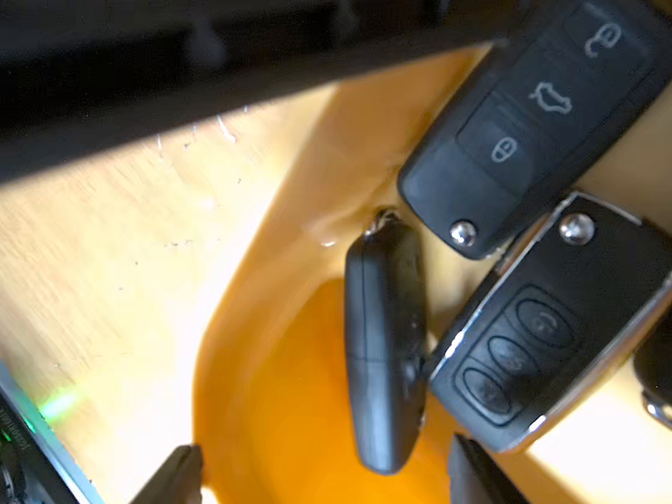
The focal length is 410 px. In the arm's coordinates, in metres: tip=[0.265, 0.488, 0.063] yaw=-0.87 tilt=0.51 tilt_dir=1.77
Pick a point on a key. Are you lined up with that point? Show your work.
Key: at (384, 339)
Where the gripper would land: (348, 415)
Error right in the image: about 0.009 m
Error up in the image: about 0.022 m
Image right, in the arm's axes = (cos(yaw), sin(yaw)) = (cos(-0.87), sin(-0.87)) = (0.645, -0.764)
Image up, in the arm's axes = (-sin(yaw), cos(yaw)) = (0.764, 0.645)
Move = error right * image right + error up * image up = 0.009 * (0.645, -0.764) + 0.022 * (0.764, 0.645) = (0.023, 0.007) m
Target = tip + move = (0.265, 0.488) + (0.023, 0.007) = (0.288, 0.495) m
Distance to move = sqrt(0.023^2 + 0.007^2) = 0.024 m
Lined up (within 0.02 m)? 0.024 >= 0.02, so no
